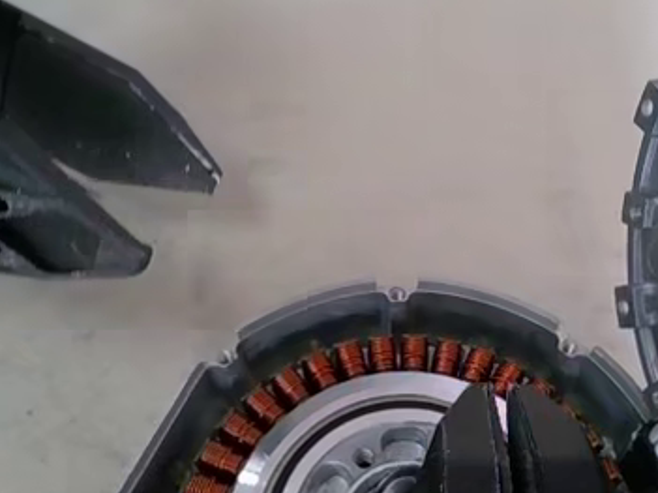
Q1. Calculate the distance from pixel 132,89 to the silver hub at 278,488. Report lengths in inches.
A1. Roughly 3.8 in in a straight line.

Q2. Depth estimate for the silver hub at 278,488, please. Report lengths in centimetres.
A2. About 12.2 cm from the camera.

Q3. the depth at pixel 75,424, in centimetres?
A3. That's 15.8 cm.

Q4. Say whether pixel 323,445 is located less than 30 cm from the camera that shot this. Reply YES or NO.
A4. YES.

